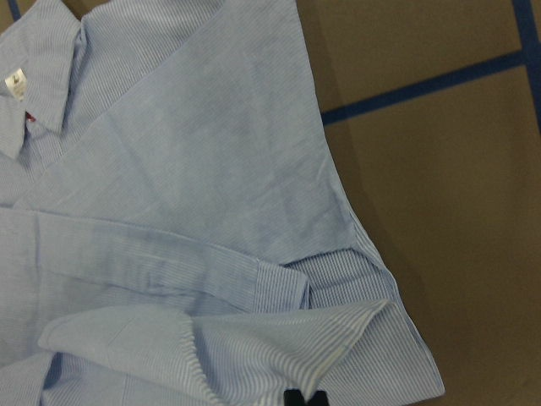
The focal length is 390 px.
Now determine: the point at (315, 344) or the point at (421, 254), which is farther from the camera? -> the point at (421, 254)
At what distance from the camera does the point at (143, 333) appear in meters? No need to be exact. -> 0.27 m
How far does the point at (122, 339) lie from the point of view of this shot in meters? No need to be exact. -> 0.28 m
The point at (320, 273) and the point at (61, 389): distance in meters? No need to be exact. -> 0.25 m
camera to the point at (320, 273) distance pls
(in meters) No need to be exact. -> 0.32 m
From the camera, how far is the point at (35, 117) in meters? No need to be exact. -> 0.37 m
